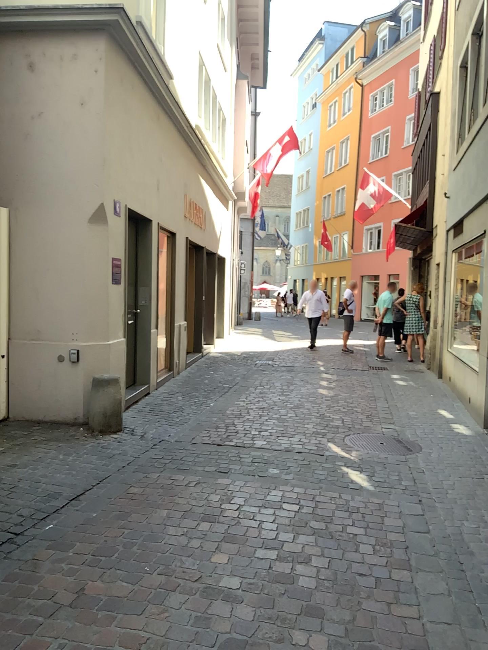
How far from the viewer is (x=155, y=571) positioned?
2.69m

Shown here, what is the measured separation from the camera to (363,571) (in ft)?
9.21

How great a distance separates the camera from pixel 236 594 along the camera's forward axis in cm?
253

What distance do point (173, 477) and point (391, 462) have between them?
188 centimetres

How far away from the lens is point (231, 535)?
123 inches

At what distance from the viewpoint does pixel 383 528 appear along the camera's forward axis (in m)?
3.34

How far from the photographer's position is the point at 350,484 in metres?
4.07

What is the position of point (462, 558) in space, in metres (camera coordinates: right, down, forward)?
(1.20, 1.30, 3.00)

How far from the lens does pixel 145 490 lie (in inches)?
149

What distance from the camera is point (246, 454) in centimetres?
472

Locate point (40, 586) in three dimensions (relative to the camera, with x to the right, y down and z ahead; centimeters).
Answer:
(-95, 123, 254)

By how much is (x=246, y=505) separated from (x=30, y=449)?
2.13 m

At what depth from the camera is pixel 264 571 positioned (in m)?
2.75

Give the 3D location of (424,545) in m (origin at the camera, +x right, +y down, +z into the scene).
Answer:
(1.03, 1.28, 3.13)
